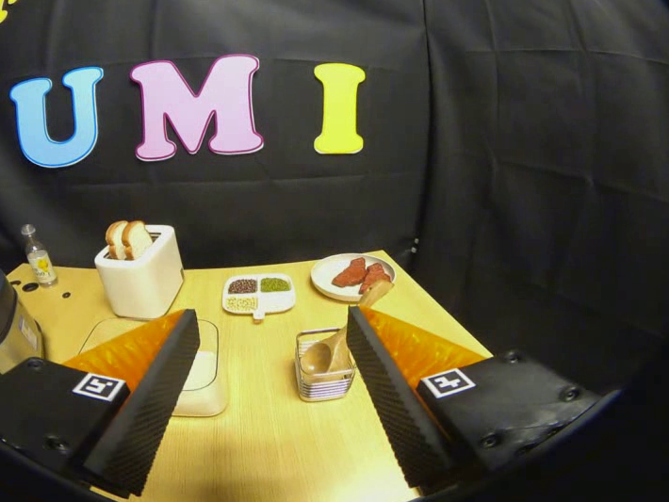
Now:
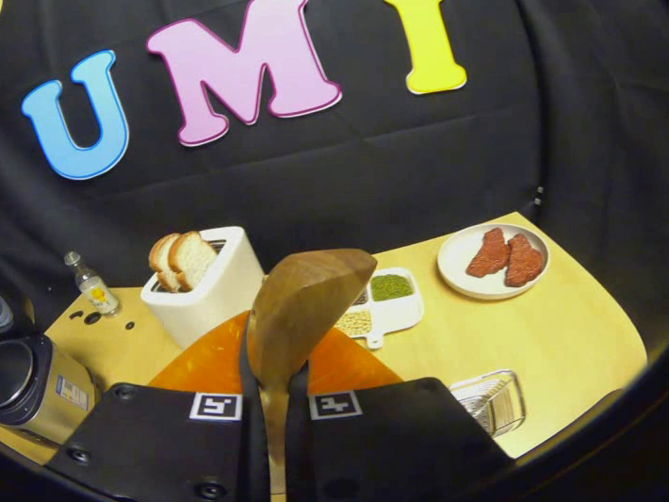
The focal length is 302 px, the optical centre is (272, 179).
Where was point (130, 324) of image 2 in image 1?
[66, 294]
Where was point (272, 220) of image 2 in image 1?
[193, 228]
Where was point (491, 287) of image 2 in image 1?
[348, 294]
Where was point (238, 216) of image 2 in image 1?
[171, 219]
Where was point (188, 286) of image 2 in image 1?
[133, 257]
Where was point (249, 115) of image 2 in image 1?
[192, 146]
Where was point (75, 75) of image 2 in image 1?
[66, 80]
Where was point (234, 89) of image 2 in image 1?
[186, 124]
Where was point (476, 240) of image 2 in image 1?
[343, 263]
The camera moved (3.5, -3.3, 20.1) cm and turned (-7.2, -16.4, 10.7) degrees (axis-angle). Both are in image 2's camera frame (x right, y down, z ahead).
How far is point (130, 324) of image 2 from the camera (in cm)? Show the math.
In image 1: (66, 294)
Lens distortion: too large to triangulate
Depth ≈ 52.3 cm
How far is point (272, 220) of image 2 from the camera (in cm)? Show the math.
In image 1: (193, 228)
Lens distortion: too large to triangulate
Depth ≈ 65.4 cm
